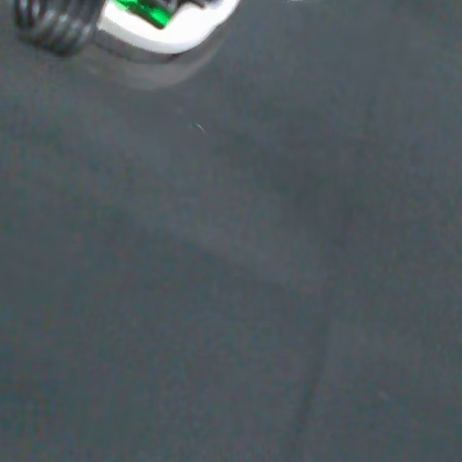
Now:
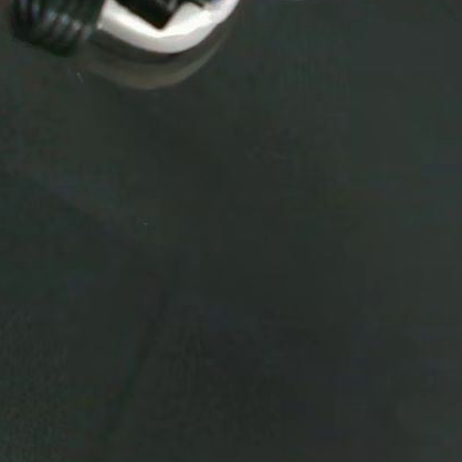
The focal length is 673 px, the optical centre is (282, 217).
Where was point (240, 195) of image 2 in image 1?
[380, 216]
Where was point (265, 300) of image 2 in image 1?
[430, 322]
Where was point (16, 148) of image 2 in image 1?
[150, 205]
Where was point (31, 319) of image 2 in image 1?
[190, 369]
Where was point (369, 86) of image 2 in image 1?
out of view
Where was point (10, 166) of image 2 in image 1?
[147, 222]
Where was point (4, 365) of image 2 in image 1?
[172, 417]
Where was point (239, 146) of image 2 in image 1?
[369, 167]
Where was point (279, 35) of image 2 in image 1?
[391, 50]
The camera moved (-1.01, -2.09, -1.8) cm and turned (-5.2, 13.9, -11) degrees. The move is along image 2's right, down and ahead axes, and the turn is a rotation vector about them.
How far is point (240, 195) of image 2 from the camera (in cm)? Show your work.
Match in image 1: (380, 216)
Lens distortion: small
Corrected for the turn = (380, 216) rotated by (5.2, -13.9, 11) degrees = (221, 158)
Disparity in y = 158 - 195 = -37 px
Pixels from centre = 158 - 217 = -59 px
Depth = (focal length × move down - pixels from centre × move ahead) / disparity = (673 × (-2.09) - (-59) × (-1.8)) / (-37) = (-1406.57 - 106.2) / (-37) = -1512.77 / (-37) = 40.9 cm
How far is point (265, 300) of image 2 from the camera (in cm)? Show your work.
Match in image 1: (430, 322)
Lens distortion: small
Corrected for the turn = (430, 322) rotated by (5.2, -13.9, 11) degrees = (248, 269)
Disparity in y = 269 - 300 = -31 px
Pixels from centre = 269 - 217 = 52 px
Depth = (focal length × move down - pixels from centre × move ahead) / disparity = (673 × (-2.09) - 52 × (-1.8)) / (-31) = (-1406.57 - (-93.6)) / (-31) = -1312.97 / (-31) = 42.4 cm
